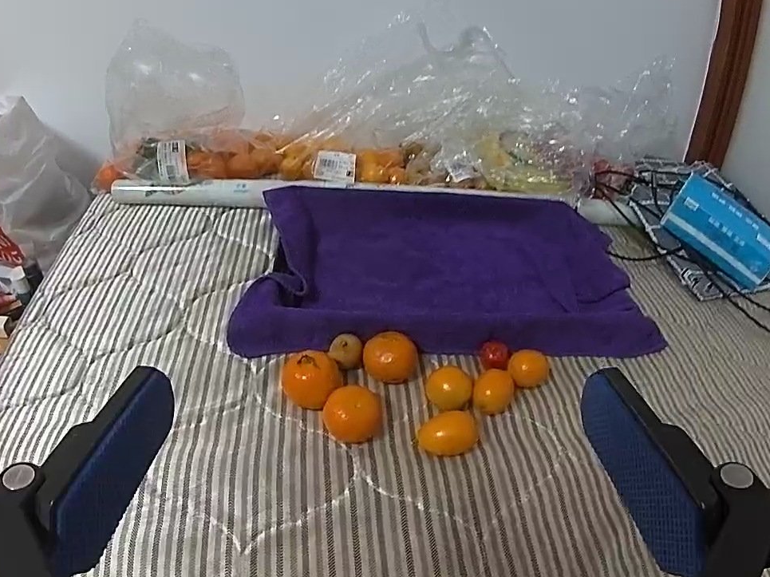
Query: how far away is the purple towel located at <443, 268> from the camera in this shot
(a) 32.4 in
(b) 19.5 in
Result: (b) 19.5 in
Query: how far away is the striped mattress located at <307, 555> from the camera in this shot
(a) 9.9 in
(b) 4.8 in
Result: (a) 9.9 in
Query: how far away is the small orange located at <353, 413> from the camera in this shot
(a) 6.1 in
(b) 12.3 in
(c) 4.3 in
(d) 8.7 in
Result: (b) 12.3 in
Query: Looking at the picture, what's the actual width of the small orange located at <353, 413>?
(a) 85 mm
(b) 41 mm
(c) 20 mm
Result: (b) 41 mm
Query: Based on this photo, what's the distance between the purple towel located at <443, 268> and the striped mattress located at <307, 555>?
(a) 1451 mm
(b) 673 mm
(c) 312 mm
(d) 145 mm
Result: (c) 312 mm
